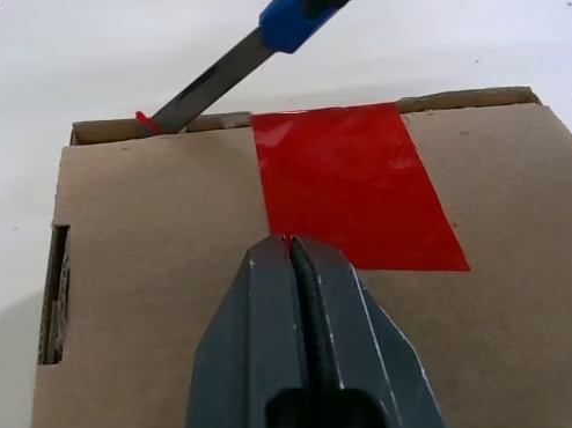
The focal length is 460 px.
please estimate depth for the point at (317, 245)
88 mm
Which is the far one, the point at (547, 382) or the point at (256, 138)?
the point at (256, 138)
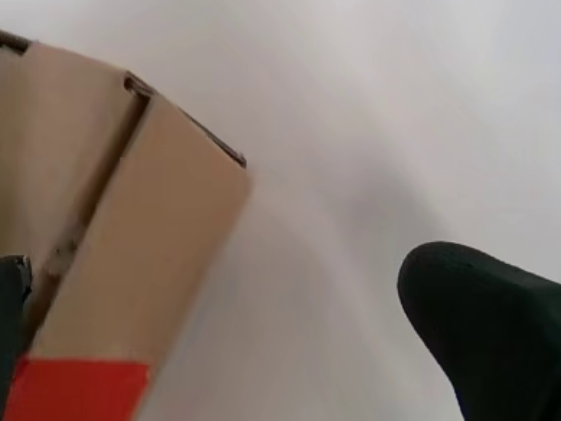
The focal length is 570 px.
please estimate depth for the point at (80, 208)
103 mm
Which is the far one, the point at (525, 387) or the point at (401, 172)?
the point at (401, 172)
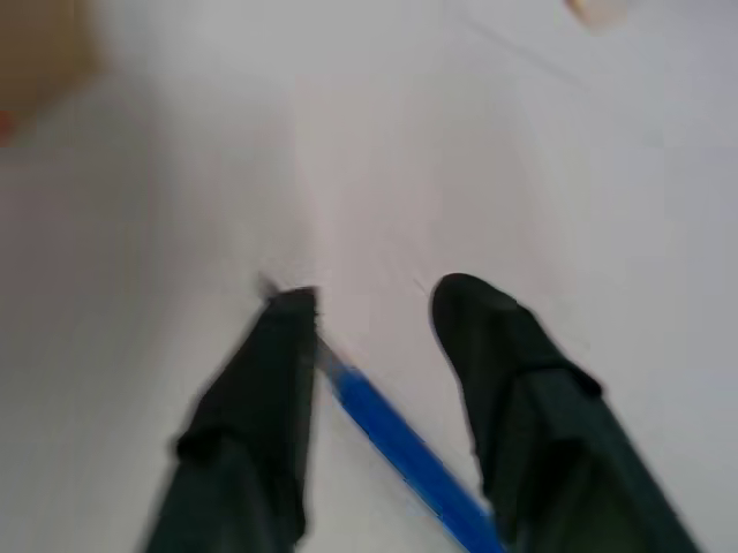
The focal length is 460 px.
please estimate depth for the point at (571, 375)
66 mm
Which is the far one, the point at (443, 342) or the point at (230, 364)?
the point at (443, 342)
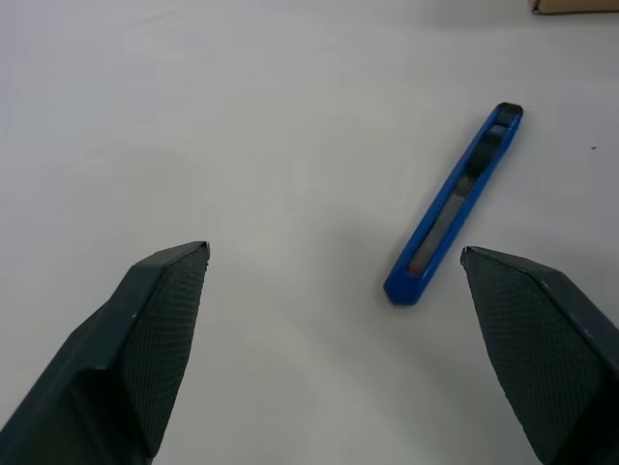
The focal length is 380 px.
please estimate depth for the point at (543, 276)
73 mm
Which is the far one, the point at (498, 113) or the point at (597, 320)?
the point at (498, 113)
